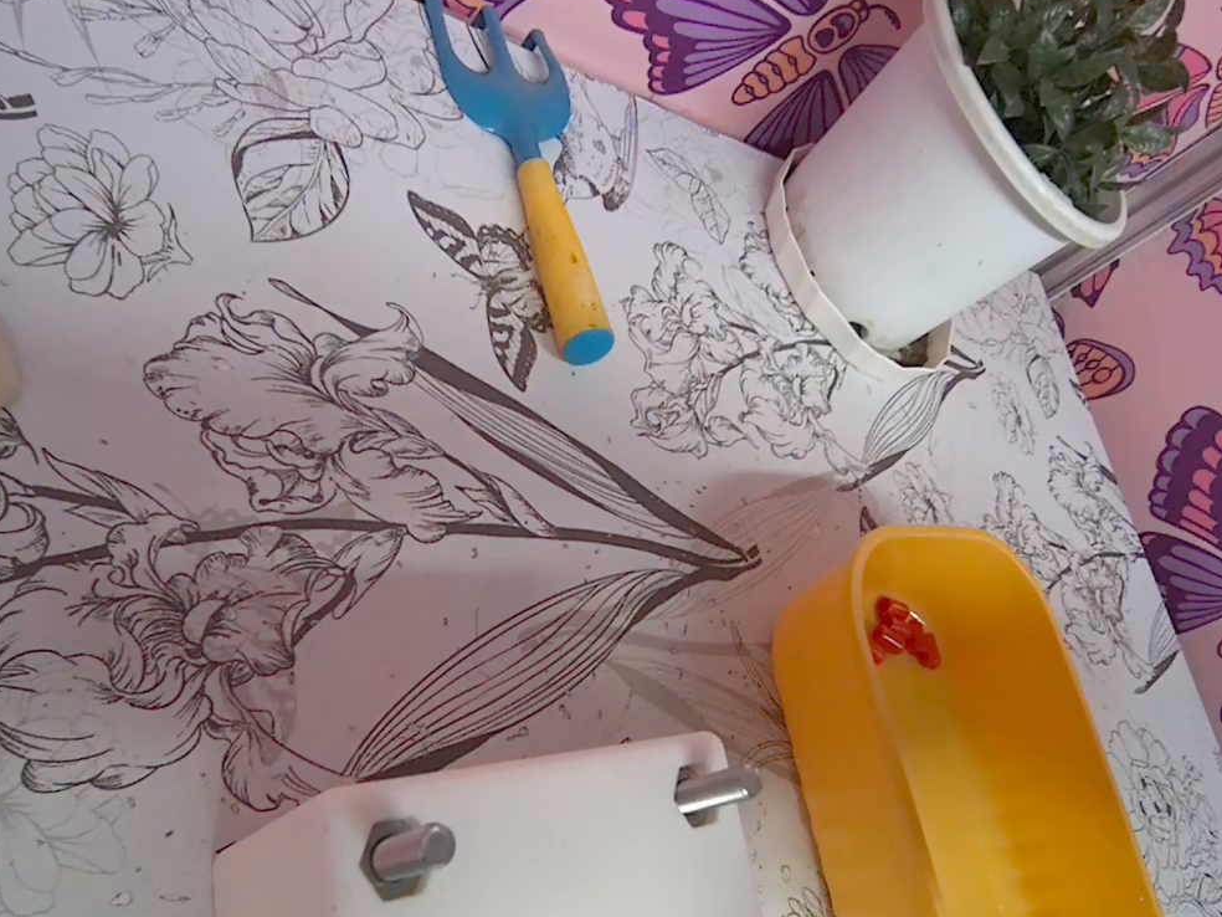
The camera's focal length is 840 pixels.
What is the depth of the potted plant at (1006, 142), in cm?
47.1
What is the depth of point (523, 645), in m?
0.33
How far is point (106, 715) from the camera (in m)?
0.24
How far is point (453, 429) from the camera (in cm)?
34.5
